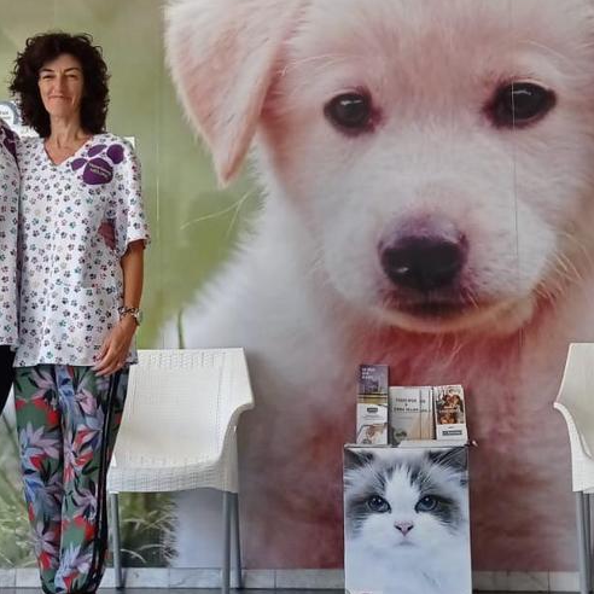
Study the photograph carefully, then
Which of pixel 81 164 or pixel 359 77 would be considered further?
pixel 359 77

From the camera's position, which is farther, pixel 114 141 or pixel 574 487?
pixel 574 487

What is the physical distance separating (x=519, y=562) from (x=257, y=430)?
100cm

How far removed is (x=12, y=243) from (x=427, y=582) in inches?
64.0

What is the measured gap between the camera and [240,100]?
12.3 ft

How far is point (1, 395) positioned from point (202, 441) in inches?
49.7

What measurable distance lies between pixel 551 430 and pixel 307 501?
0.88m

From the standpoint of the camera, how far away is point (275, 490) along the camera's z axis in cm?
362

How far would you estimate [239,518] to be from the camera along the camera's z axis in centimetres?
362

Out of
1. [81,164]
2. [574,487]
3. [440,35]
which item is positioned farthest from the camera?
[440,35]

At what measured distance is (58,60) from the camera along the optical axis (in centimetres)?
247

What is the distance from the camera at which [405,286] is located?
3.58 m

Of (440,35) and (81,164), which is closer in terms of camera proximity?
(81,164)

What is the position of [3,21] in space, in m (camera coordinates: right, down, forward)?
(-1.12, -1.05, 3.91)

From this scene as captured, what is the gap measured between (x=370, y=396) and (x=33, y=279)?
1.48 metres

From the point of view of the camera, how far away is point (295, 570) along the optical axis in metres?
3.58

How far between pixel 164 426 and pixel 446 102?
4.88 ft

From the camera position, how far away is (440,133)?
356cm

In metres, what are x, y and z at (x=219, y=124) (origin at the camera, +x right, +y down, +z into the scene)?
(-0.29, -0.63, 3.79)

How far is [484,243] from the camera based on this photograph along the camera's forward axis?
3528 mm

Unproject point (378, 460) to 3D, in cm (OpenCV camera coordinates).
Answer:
(25, 51, 321)

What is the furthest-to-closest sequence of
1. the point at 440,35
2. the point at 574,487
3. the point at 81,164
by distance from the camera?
1. the point at 440,35
2. the point at 574,487
3. the point at 81,164

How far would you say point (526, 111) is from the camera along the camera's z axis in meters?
3.55
